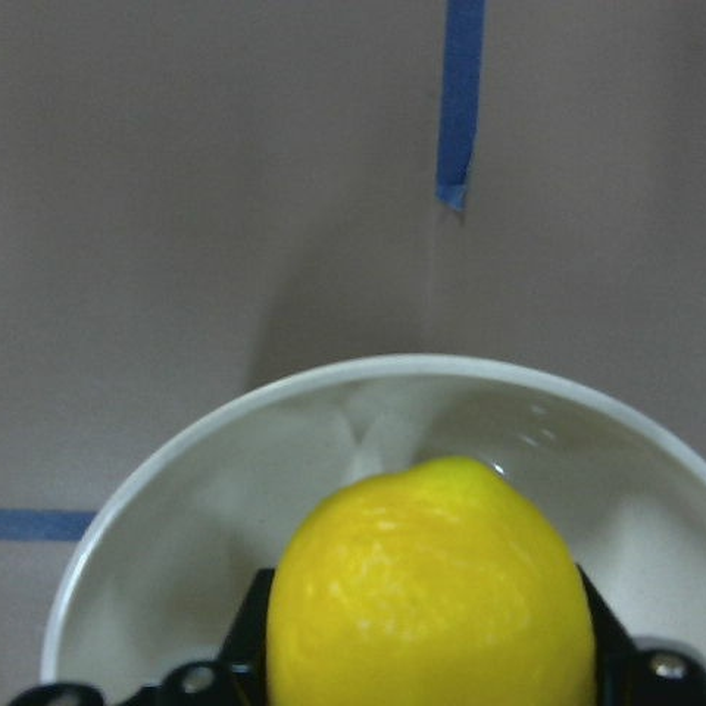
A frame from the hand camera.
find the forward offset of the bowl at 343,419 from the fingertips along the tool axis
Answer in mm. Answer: 57 millimeters.
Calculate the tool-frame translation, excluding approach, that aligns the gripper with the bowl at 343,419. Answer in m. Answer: Left: 0.019 meters, then up: 0.031 meters.
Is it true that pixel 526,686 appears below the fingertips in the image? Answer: Yes.
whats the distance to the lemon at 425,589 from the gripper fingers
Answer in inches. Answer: 0.9 inches.
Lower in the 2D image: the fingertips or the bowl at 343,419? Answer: The fingertips.
